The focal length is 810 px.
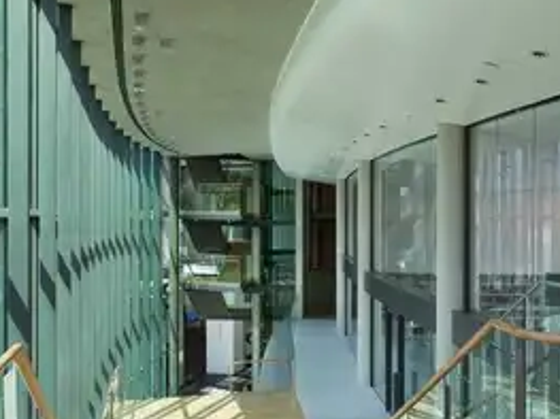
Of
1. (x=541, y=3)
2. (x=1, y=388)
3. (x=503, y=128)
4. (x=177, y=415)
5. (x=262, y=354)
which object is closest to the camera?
(x=1, y=388)

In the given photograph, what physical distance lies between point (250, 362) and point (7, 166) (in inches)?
1053

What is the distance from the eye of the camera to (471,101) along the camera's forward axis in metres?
9.34

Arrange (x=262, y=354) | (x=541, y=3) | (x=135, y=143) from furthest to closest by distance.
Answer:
(x=262, y=354)
(x=135, y=143)
(x=541, y=3)

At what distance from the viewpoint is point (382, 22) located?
621 cm

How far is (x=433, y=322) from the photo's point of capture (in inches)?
507

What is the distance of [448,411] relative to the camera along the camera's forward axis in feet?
18.2

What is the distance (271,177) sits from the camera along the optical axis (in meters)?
33.3

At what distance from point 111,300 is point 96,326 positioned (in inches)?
78.8

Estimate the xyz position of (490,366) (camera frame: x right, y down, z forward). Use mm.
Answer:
(2008, 1507, 7525)

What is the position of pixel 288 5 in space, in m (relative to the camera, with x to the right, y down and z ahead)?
(0.11, -2.01, 8.10)

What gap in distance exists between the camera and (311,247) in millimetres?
31816

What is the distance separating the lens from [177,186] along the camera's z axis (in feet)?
99.0

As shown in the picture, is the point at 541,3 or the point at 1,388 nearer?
the point at 1,388

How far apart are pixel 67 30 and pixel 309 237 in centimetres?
2303

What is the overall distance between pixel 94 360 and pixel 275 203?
22.5m

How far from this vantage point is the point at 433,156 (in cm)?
1398

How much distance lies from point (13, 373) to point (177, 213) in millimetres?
25793

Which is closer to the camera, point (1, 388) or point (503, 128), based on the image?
point (1, 388)

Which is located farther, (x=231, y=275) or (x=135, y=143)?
(x=231, y=275)

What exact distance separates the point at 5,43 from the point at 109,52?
4.77 meters

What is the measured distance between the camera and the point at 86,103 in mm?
11615

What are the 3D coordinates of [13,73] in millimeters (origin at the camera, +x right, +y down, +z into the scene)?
(-1719, -911, 5860)
